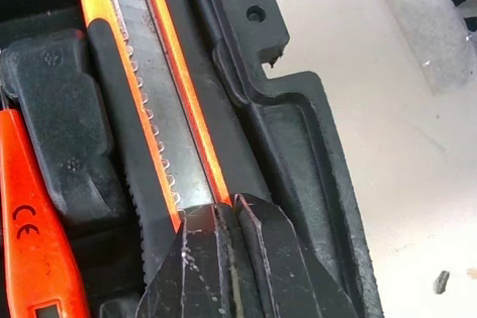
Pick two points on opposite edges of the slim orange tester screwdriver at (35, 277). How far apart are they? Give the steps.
Real size: about 1.6 cm
Edges: (5, 283), (77, 269)
Apparent size = sqrt((77 - 5)^2 + (283 - 269)^2) = 73 px
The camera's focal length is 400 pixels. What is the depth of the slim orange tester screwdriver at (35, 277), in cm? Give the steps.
Depth = focal length * real size / apparent size = 400 * 1.6 / 73 = 8.8 cm
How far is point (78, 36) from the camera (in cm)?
10.3
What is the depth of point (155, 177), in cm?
9.8
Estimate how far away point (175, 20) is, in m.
0.104
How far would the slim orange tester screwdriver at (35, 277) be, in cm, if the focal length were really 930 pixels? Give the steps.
Depth = focal length * real size / apparent size = 930 * 1.6 / 73 = 20.4 cm
